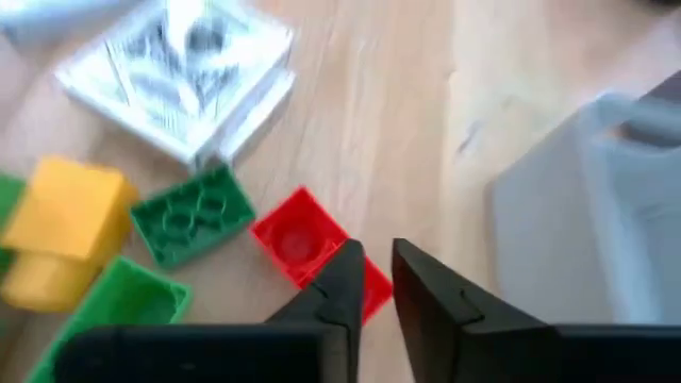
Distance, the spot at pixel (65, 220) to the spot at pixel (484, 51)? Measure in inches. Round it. 12 in.
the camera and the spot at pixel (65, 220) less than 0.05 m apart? No.
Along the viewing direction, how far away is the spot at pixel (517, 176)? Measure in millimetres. 201 mm.
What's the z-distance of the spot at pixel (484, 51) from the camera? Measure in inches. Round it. 11 in.
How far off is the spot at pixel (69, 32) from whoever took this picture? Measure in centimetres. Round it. 19 cm.
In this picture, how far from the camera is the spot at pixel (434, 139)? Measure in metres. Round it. 0.23 m.
